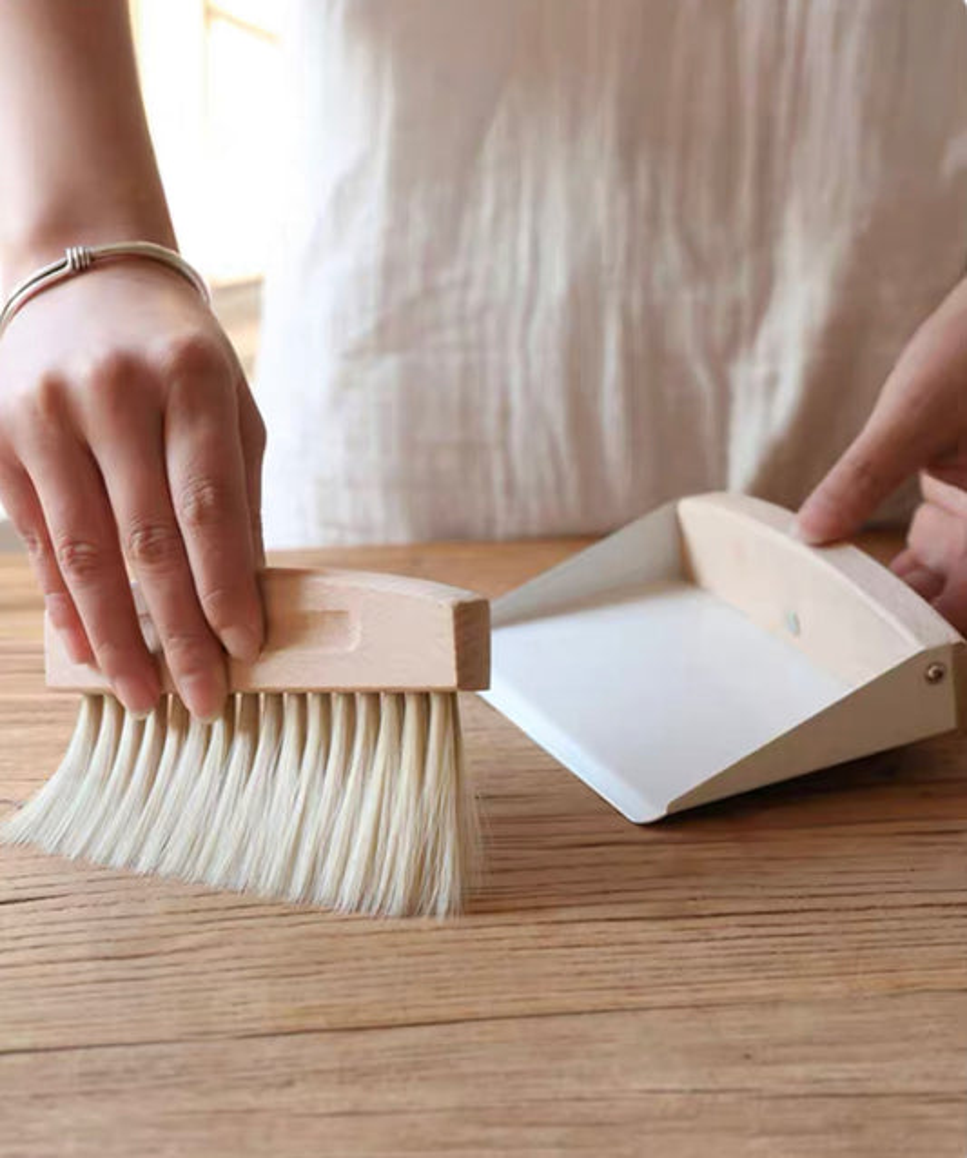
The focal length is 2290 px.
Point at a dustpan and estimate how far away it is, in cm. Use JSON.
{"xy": [717, 657], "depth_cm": 73.8}
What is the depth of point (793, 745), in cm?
65.5
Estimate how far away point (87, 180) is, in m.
0.70
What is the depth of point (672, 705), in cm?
70.7
